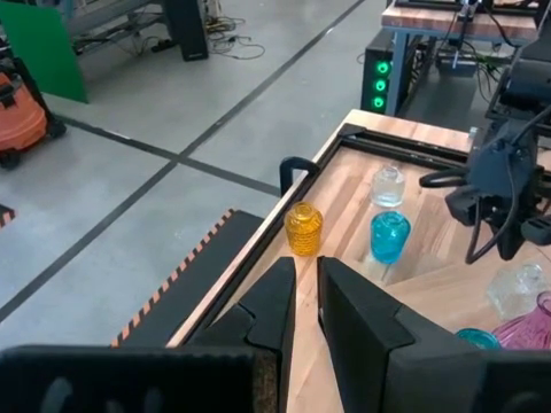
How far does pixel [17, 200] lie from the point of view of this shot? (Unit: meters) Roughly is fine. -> 2.3
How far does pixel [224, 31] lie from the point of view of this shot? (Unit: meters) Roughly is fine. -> 4.1
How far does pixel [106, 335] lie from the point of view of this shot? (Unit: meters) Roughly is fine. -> 1.6
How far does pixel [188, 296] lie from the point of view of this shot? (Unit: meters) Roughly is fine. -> 1.7
